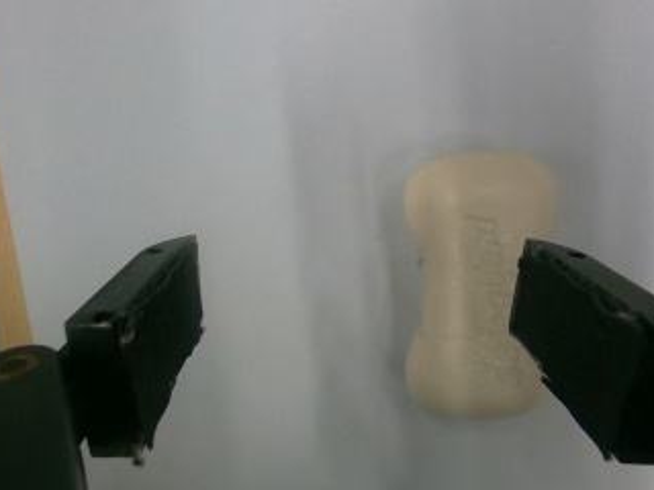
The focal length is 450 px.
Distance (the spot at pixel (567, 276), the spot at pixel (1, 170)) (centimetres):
19.5
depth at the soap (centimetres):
13.8
